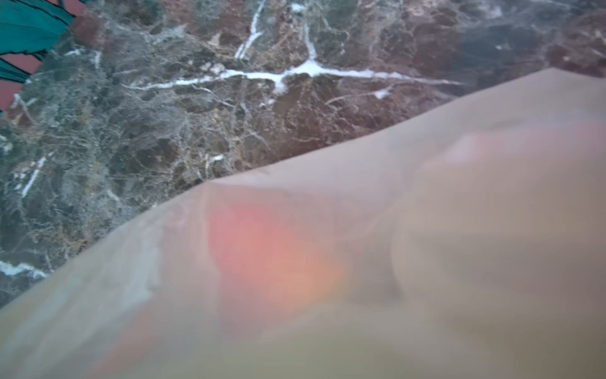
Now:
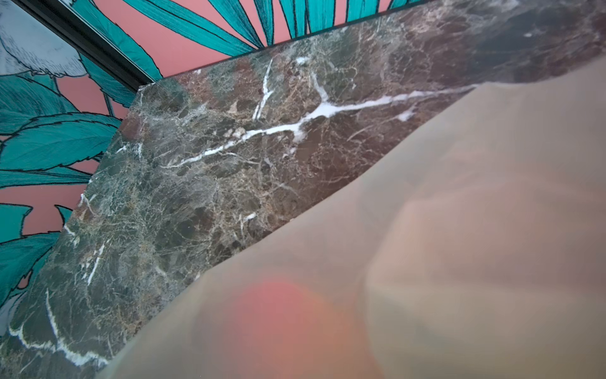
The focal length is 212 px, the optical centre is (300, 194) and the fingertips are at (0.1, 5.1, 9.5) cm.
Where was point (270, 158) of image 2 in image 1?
[247, 104]
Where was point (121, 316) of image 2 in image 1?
[63, 233]
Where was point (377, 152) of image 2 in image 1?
[349, 122]
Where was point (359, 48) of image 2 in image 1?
[356, 12]
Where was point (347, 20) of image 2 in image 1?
out of view
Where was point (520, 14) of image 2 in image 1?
[499, 25]
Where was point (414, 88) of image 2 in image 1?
[395, 70]
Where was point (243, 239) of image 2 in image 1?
[206, 179]
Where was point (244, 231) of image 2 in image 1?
[209, 170]
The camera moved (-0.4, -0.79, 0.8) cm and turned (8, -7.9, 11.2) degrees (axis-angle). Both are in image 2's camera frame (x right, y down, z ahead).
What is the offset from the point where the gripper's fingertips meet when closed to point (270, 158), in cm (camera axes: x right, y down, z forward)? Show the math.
Same point in image 1: (247, 104)
Lens distortion: small, but non-square pixels can throw off triangulation
Estimated depth ≈ 17.3 cm
Right of the camera ≈ -2.4 cm
Down from the camera ≈ -2.7 cm
From the fingertips = (right, down, depth) - fingertips = (-2.4, -2.7, 17.3) - (0.1, 5.1, 9.5) = (-2.5, -7.8, 7.8) cm
Would closing now pinch that exact spot? no
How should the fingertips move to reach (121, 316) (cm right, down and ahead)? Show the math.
Same point in image 1: (63, 233)
Lens distortion: small, but non-square pixels can throw off triangulation
Estimated depth ≈ 18.3 cm
Right of the camera ≈ -15.5 cm
Down from the camera ≈ 9.8 cm
From the fingertips = (right, down, depth) - fingertips = (-15.5, 9.8, 18.3) - (0.1, 5.1, 9.5) = (-15.6, 4.7, 8.8) cm
Would closing now pinch that exact spot? no
